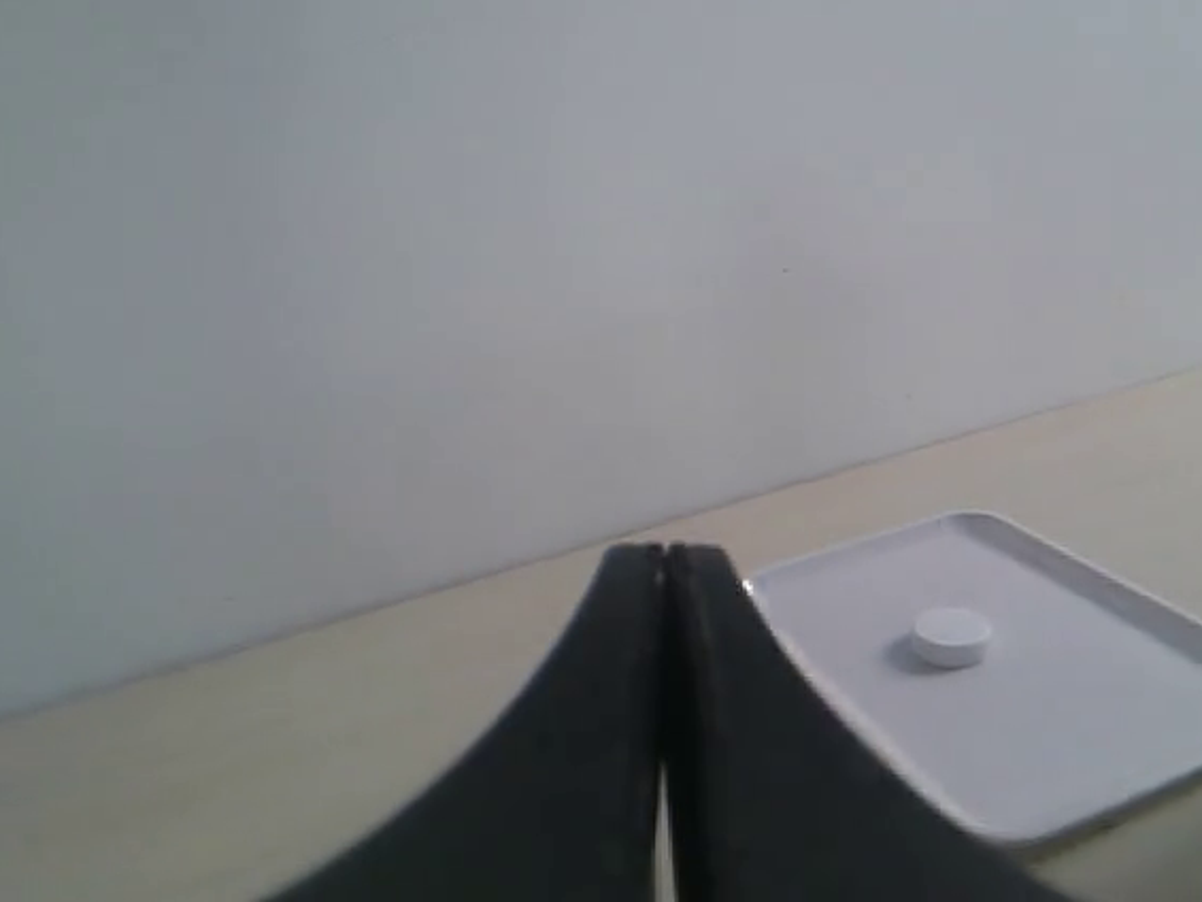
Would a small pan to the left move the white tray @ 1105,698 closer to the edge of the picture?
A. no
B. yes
B.
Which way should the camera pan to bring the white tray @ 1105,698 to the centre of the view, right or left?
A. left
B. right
B.
